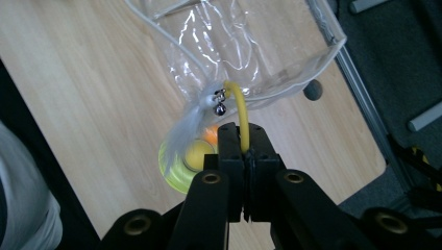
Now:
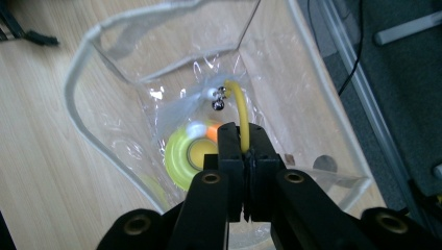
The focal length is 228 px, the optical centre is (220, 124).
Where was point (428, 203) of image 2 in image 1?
[406, 153]
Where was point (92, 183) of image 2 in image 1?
[117, 106]
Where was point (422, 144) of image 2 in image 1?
[397, 102]
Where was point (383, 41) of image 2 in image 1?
[357, 9]
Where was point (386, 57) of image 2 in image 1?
[361, 25]
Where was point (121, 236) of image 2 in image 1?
on the gripper
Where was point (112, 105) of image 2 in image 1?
[129, 40]
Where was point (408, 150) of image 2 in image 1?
[385, 108]
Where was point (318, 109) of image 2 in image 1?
[304, 41]
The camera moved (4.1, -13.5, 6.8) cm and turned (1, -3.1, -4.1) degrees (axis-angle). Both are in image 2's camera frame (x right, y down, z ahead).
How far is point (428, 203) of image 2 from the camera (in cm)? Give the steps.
Same point in image 1: (406, 153)
Lens distortion: small
With the camera's turn undone = (406, 153) rotated by (-1, 3.1, 4.1) degrees = (425, 173)
Shift in y = 173 - 203 = -30 px
Pixels from centre = 173 - 124 = 49 px
Depth = (focal length * move down - pixels from centre * move ahead) / shift = (228 * (-13.5) - 49 * 6.8) / (-30) = (-3078 - 333.2) / (-30) = -3411.2 / (-30) = 113.7 cm
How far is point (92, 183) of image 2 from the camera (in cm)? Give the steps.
Same point in image 1: (117, 106)
Lens distortion: small
With the camera's turn undone = (117, 106) rotated by (-1, 3.1, 4.1) degrees = (133, 104)
Shift in y = 104 - 183 = -79 px
Pixels from centre = 104 - 124 = -20 px
Depth = (focal length * move down - pixels from centre * move ahead) / shift = (228 * (-13.5) - (-20) * 6.8) / (-79) = (-3078 - (-136)) / (-79) = -2942 / (-79) = 37.2 cm
